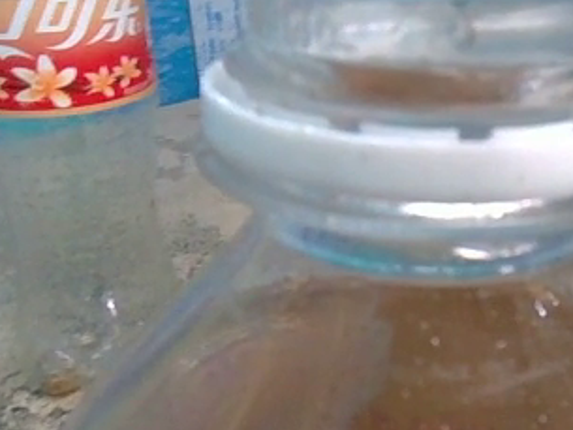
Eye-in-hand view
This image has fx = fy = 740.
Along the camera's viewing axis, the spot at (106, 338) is 30 centimeters out.
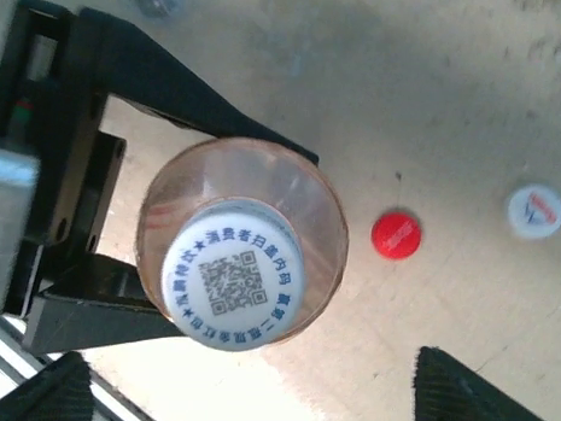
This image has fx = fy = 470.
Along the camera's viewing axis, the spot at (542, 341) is 30 centimeters out.
